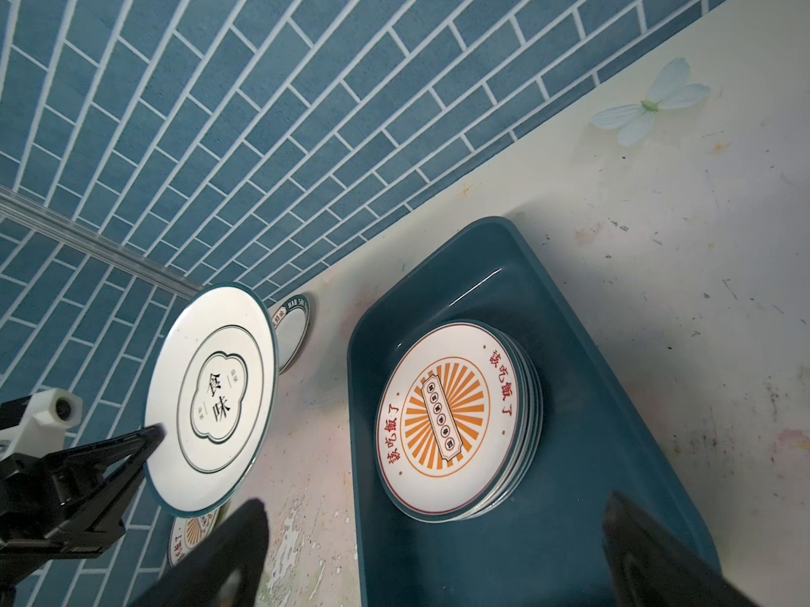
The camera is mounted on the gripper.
Input: Based on the wrist camera, what up or down move of the end effector aligns it with the teal plastic bin at column 539, row 551 in m? No need to be exact. Tell me briefly.
Output: That's 0.20 metres down, gripper frame.
Input: Please estimate how far the teal plastic bin at column 539, row 551 lies ahead of the gripper tips along its pointing axis. (Unit: m) No need to be exact. Tell me briefly.
Output: Approximately 0.11 metres.
Input: Relative to the TCP, is the teal plastic bin at column 539, row 551 off to the right? Answer yes or no.
Output: Yes
